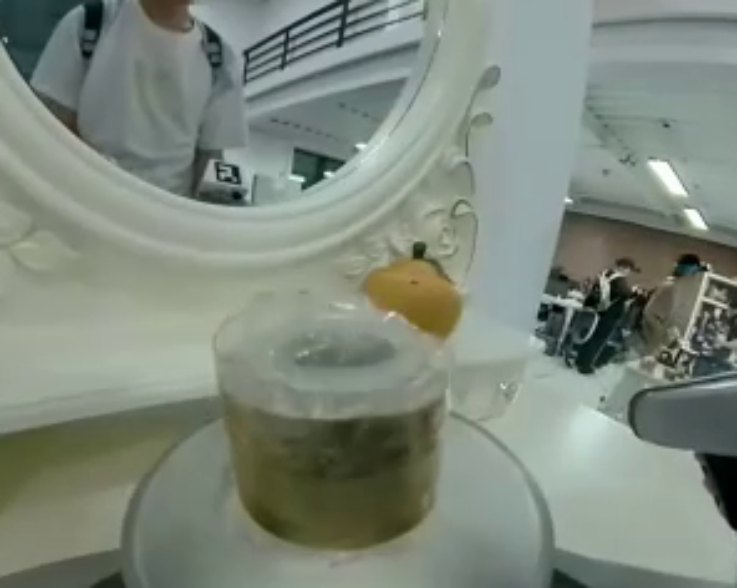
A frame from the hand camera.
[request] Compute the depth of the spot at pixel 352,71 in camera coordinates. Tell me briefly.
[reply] 154.4 inches.
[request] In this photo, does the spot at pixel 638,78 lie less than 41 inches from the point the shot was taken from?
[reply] nope
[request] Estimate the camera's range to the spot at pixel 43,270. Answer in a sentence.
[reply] The spot at pixel 43,270 sits about 8.3 inches away.
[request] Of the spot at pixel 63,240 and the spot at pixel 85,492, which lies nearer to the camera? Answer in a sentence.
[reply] Pretty sure it's the spot at pixel 85,492.
